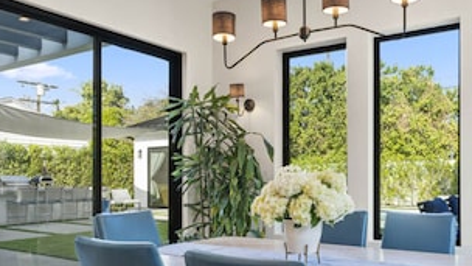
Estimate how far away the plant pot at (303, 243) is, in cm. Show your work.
Edges: (283, 220), (319, 260)
Physical size ≈ 25.4 cm
Size in the image = sqrt((319 - 283)^2 + (260 - 220)^2) = 54 px
Focal length ≈ 460 px
Depth = focal length * physical size / size in the image = 460 * 25.4 / 54 = 216.4 cm
